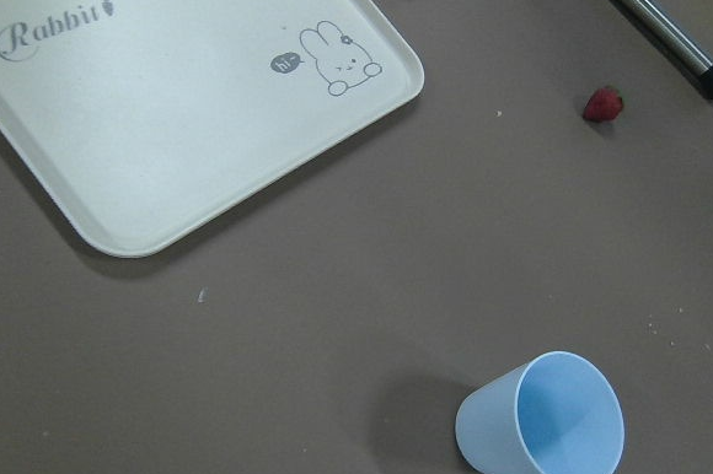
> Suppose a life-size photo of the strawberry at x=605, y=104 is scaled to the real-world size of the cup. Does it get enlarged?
yes
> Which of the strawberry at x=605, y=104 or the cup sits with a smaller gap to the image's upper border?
the strawberry
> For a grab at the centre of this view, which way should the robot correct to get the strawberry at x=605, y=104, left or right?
right
